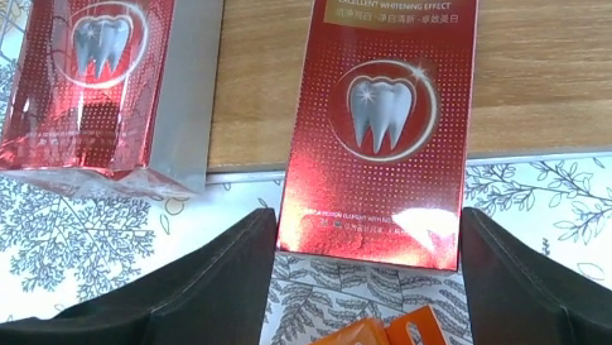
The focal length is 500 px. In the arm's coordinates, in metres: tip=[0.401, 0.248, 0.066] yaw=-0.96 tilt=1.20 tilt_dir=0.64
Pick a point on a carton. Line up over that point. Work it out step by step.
Carton: at (101, 13)
Spot straight below the gripper: (366, 221)
Error right in the image ~ -0.095 m
Error up in the image ~ 0.075 m
Image right, in the arm's axes = (cos(yaw), sin(yaw)) = (cos(-0.96), sin(-0.96)) = (0.574, -0.819)
Image up, in the arm's axes = (-sin(yaw), cos(yaw)) = (0.819, 0.574)
Move = error right * image right + error up * image up = -0.095 * (0.574, -0.819) + 0.075 * (0.819, 0.574) = (0.007, 0.121) m
Goal = tip + move = (0.401, 0.248) + (0.007, 0.121) = (0.408, 0.369) m
Distance to move = sqrt(0.007**2 + 0.121**2) = 0.121 m
Lined up before moving (within 0.02 m)? 0.121 >= 0.02, so no
